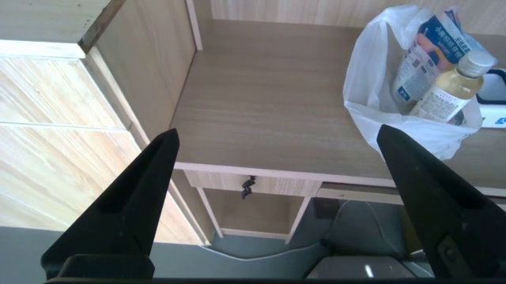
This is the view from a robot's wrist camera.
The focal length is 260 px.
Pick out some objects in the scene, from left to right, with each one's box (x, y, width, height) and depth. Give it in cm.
1. wooden cabinet: [0, 0, 213, 245]; 30.9 cm
2. wooden drawer: [0, 57, 126, 72]; 32.3 cm
3. wooden drawer: [184, 170, 138, 26]; 56.9 cm
4. wooden drawer: [316, 182, 86, 22]; 56.3 cm
5. white plastic bag: [343, 5, 138, 154]; 56.3 cm
6. plastic bottle: [410, 50, 86, 72]; 41.1 cm

